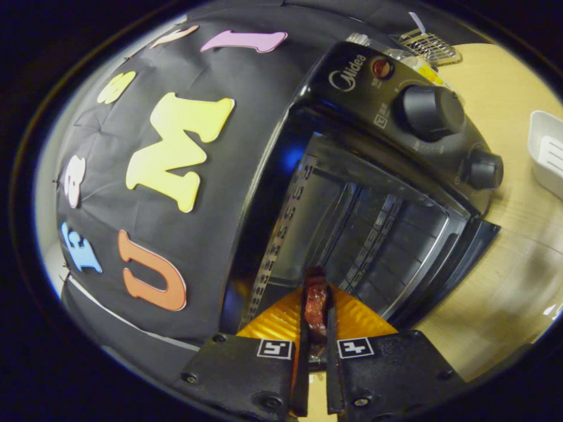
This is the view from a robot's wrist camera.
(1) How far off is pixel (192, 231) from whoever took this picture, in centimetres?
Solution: 49.5 centimeters
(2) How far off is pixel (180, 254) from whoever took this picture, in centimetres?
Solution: 51.1 centimeters
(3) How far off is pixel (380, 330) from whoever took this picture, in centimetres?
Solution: 6.0 centimeters
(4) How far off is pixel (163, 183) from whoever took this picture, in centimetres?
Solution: 47.2 centimeters
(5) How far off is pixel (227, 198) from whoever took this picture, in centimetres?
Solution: 48.6 centimeters
